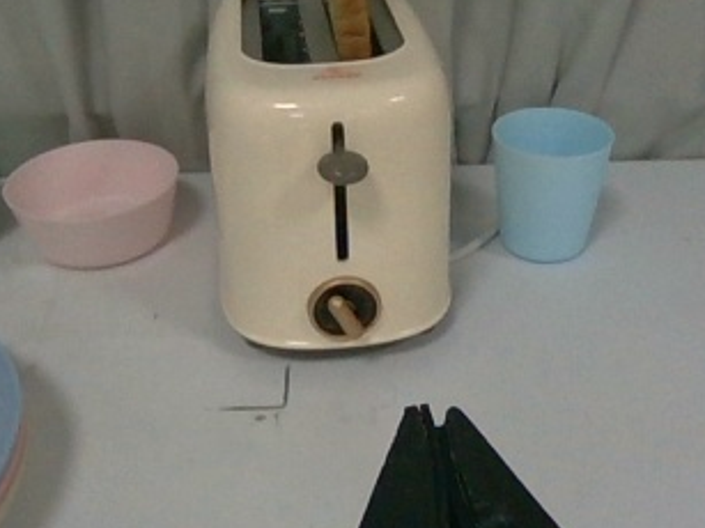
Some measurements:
<question>What's the depth to the surface at 561,418? I need it in cm.</question>
<answer>48.0</answer>
<question>What's the depth to the surface at 384,10? I need it in cm.</question>
<answer>55.0</answer>
<question>What's the depth to the surface at 249,510? I need it in cm.</question>
<answer>42.6</answer>
<question>What's the depth to the surface at 106,506? I need it in cm.</question>
<answer>42.7</answer>
